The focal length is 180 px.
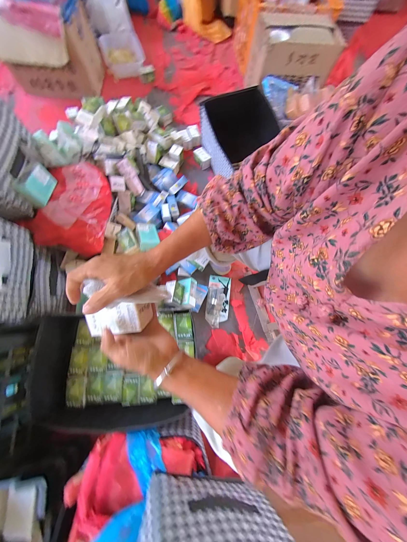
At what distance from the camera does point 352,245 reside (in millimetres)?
143

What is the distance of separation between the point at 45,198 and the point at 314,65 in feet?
4.558

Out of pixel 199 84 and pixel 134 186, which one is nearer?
pixel 134 186

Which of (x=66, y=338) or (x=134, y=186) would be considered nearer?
(x=66, y=338)

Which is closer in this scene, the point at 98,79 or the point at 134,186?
the point at 134,186

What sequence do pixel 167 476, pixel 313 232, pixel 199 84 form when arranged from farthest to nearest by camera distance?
pixel 199 84 > pixel 167 476 > pixel 313 232

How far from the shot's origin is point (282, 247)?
28.3 centimetres

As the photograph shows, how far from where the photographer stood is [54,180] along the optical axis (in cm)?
59.7

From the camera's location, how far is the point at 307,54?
896 mm

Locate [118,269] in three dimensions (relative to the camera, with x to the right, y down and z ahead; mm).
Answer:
(-111, -2, 240)

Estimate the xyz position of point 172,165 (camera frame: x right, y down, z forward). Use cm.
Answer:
(-14.7, -50.0, 86.5)

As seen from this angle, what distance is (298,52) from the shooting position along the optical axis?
0.882m

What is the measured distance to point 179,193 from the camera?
84.2 centimetres

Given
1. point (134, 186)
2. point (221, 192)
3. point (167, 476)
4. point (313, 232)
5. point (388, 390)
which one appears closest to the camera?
point (388, 390)

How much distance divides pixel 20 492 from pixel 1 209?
2.326ft

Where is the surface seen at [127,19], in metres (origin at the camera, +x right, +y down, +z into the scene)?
(-0.434, -1.432, 1.038)

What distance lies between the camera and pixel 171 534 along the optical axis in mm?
303

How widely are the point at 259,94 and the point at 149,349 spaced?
1.114 metres

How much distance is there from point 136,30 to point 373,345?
1877 millimetres

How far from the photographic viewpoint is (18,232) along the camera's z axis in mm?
546

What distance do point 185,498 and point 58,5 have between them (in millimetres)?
1591

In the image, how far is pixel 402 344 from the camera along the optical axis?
0.454 ft

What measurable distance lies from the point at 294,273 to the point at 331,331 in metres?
0.088
